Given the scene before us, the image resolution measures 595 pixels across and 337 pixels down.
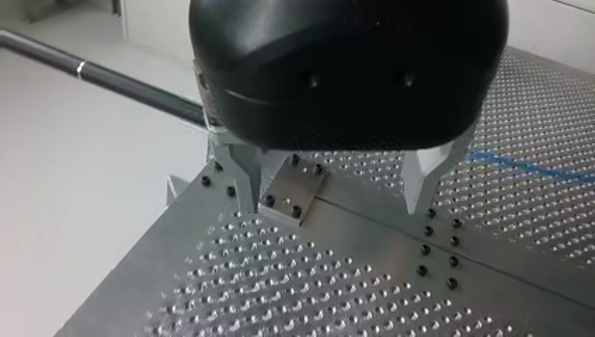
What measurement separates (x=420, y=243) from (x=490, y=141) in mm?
278

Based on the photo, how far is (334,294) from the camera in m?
0.39

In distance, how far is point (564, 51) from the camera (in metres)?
1.11

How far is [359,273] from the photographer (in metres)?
0.41

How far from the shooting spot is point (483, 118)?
2.277 ft

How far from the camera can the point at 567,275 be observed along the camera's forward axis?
0.47m

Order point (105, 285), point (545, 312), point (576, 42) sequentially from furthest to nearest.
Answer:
point (576, 42) → point (545, 312) → point (105, 285)

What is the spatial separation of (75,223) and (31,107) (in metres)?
0.59

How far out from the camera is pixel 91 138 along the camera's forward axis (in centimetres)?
148.5

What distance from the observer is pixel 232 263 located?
0.39 m

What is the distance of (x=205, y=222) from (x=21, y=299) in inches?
34.77

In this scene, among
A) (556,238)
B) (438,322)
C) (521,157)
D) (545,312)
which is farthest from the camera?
(521,157)

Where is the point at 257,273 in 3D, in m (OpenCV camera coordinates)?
(-0.040, 0.082, 0.384)

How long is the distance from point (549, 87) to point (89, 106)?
4.919 ft

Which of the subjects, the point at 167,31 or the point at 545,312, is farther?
the point at 167,31

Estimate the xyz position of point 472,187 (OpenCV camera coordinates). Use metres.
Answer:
(0.218, 0.007, 0.550)

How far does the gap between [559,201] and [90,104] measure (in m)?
1.58

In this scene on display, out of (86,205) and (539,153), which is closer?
(539,153)

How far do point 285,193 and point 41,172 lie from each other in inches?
46.31

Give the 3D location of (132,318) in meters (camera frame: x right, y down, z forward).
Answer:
(-0.131, 0.105, 0.330)

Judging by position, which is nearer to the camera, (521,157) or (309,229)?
(309,229)

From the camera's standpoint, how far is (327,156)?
20.97 inches

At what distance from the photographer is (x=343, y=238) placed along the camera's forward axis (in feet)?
1.44
